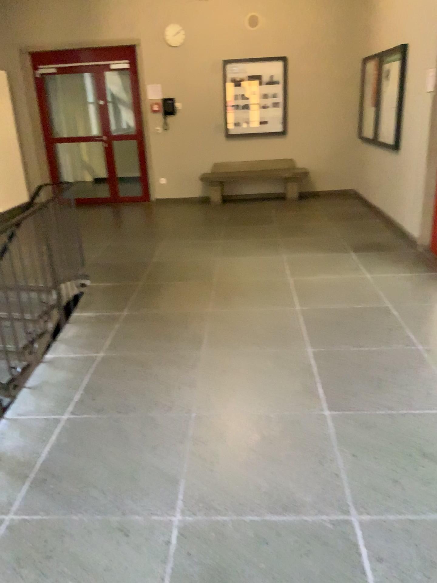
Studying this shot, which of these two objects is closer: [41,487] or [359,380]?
[41,487]

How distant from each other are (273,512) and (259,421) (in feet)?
1.95

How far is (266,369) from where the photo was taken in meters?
2.93

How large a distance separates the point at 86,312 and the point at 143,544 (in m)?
2.34

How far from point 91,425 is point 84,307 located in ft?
5.34

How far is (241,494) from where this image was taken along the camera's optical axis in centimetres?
201

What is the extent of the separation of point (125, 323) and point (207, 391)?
1138mm

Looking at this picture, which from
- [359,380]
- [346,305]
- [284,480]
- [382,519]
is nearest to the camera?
[382,519]

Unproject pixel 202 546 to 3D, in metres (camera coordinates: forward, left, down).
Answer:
(1.78, 0.05, 0.95)

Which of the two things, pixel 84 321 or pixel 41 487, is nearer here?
pixel 41 487

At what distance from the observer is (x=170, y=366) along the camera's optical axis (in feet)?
9.92

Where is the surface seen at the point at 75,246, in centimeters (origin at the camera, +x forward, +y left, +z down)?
(407, 119, -33)

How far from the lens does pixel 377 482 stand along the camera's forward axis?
6.63 ft

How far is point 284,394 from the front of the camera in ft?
8.77

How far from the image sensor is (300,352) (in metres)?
3.08

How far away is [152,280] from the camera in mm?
4457

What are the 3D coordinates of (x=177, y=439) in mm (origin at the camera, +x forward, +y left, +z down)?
(2369, 194, 750)

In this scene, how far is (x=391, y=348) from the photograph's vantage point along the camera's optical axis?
121 inches

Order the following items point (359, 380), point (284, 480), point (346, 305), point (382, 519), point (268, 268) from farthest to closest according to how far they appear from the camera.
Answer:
point (268, 268), point (346, 305), point (359, 380), point (284, 480), point (382, 519)

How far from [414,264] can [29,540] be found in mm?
3854

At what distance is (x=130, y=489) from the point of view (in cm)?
206

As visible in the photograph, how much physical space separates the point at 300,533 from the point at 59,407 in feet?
4.83

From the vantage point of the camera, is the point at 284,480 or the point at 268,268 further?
the point at 268,268
